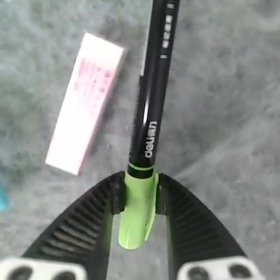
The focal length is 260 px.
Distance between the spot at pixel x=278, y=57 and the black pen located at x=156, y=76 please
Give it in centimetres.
5.6 cm

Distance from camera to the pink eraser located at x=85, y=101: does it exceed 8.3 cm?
yes

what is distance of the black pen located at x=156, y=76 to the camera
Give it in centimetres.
9.9 cm

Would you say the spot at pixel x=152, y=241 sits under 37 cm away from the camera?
yes

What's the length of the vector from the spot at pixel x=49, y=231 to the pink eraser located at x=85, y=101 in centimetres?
5.3 cm

